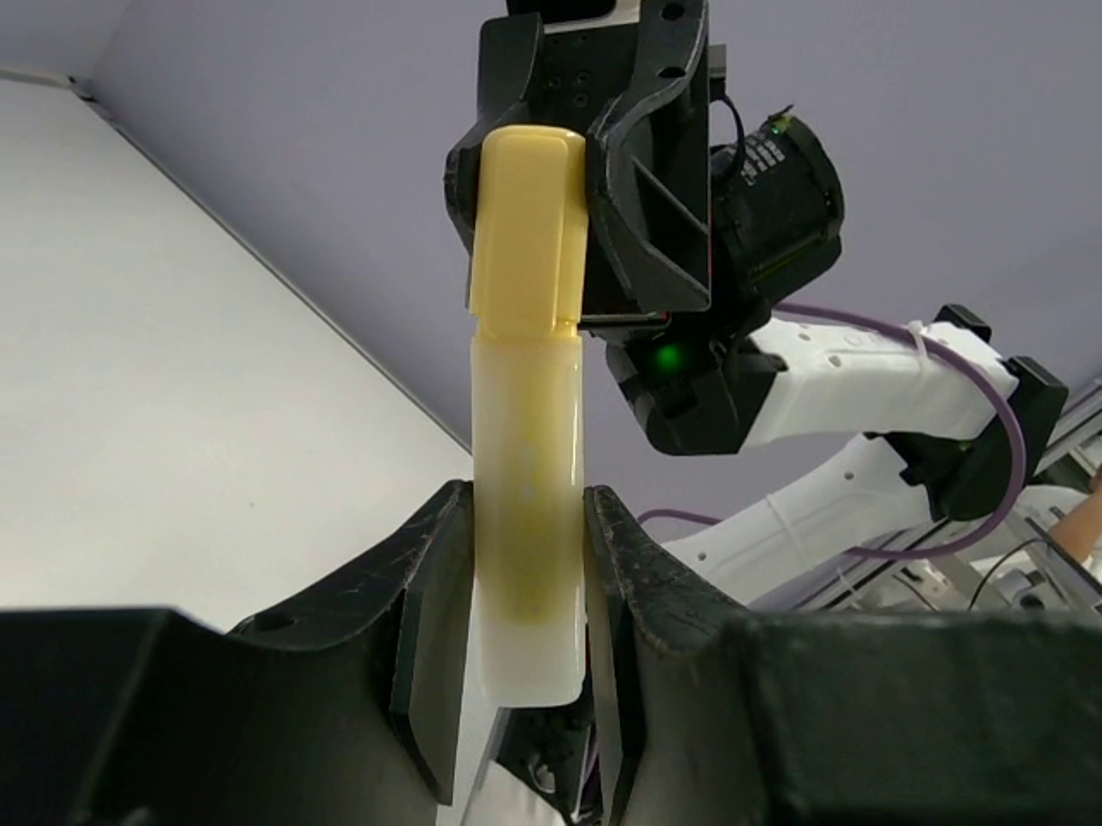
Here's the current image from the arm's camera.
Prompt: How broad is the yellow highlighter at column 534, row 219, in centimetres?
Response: 2 centimetres

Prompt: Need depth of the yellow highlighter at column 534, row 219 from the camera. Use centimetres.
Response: 14 centimetres

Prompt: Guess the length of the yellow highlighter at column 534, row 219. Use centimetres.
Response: 12 centimetres

